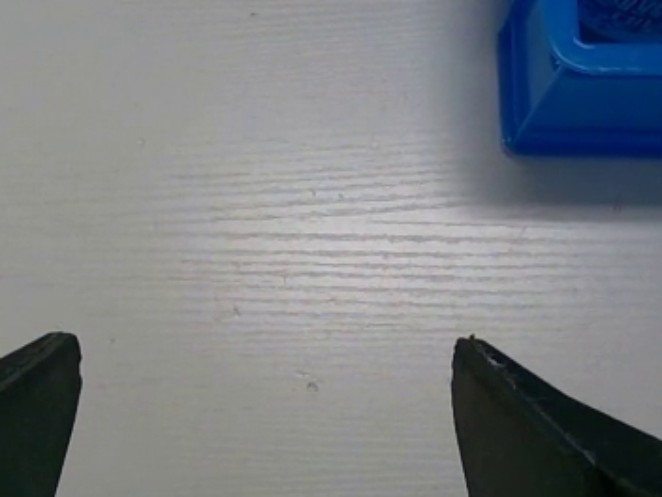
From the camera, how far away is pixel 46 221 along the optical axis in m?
0.300

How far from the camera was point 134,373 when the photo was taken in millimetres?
286

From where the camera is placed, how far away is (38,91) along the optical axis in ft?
1.030

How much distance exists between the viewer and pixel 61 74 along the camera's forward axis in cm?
31.6

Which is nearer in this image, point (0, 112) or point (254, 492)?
point (254, 492)

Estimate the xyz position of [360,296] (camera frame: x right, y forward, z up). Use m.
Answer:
(0.011, 0.294, -0.019)

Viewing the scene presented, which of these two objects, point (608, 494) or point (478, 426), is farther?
point (478, 426)

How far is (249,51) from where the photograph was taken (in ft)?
1.044

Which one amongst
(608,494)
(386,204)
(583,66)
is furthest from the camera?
(386,204)

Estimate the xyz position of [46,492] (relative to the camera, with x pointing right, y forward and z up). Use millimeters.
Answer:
(-51, 128, -44)

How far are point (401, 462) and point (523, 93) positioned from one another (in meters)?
0.147

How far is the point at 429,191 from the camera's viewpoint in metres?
0.304

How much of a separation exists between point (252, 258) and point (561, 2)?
0.475 ft

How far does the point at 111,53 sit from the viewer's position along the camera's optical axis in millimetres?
318

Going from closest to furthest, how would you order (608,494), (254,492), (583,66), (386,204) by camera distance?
(608,494) → (583,66) → (254,492) → (386,204)

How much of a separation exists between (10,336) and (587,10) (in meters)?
0.253

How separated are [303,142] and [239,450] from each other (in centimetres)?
12.7

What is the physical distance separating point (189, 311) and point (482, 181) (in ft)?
0.425

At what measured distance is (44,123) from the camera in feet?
1.018

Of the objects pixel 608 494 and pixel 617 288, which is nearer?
pixel 608 494

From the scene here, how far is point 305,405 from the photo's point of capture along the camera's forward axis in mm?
284

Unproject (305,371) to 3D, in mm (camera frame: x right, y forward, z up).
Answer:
(-10, 287, -48)

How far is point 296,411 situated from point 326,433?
0.047ft
